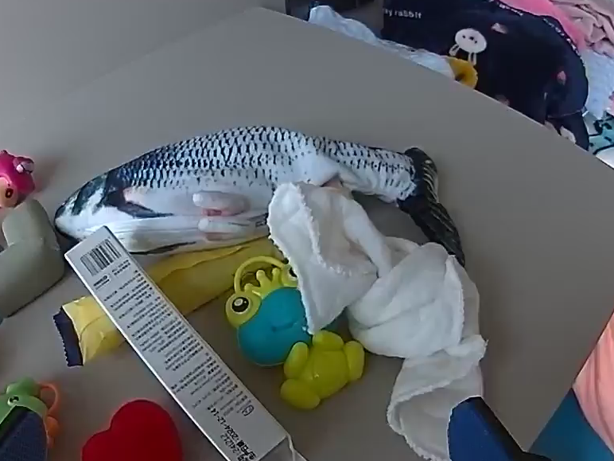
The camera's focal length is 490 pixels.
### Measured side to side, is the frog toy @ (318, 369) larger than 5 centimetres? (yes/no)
no

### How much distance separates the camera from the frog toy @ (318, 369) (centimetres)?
I'd estimate 22.6 centimetres.

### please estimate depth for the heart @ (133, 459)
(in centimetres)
Roughly 20.4 centimetres.

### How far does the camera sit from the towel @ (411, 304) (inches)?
It's about 8.3 inches away.

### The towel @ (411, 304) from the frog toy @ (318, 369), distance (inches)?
~2.1 inches

